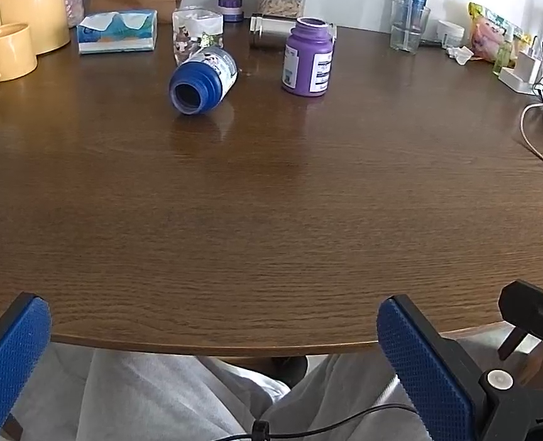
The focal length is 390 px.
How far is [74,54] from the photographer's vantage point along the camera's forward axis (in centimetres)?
56.6

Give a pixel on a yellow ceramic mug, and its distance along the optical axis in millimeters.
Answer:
(5, 52), 445 millimeters

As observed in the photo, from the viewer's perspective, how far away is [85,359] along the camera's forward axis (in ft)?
3.06

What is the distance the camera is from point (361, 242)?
316mm

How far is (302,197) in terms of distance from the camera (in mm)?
349

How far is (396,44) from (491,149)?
39.4 cm

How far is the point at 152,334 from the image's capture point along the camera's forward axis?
9.11 inches

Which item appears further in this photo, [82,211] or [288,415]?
[288,415]

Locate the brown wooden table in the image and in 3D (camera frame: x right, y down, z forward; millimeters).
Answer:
(215,212), at (-46, -7, 321)

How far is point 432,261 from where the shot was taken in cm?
30.7

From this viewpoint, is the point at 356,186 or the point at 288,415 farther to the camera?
the point at 288,415

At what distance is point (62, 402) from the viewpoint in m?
0.83

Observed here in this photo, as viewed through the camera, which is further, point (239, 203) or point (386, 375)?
point (386, 375)

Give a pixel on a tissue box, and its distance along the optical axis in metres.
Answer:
(117, 31), 0.539 metres

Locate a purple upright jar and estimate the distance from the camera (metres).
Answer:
[308, 57], 0.463 metres

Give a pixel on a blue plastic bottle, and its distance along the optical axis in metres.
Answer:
(204, 78), 0.395 metres

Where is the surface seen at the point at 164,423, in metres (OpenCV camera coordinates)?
(-0.096, 0.201, 0.331)

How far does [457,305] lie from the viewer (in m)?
0.28

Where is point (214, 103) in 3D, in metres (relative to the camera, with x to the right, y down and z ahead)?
(-0.062, -0.131, 0.415)

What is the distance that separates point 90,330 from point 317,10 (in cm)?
85.5

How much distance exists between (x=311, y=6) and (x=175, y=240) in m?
0.75

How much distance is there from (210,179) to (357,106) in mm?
261
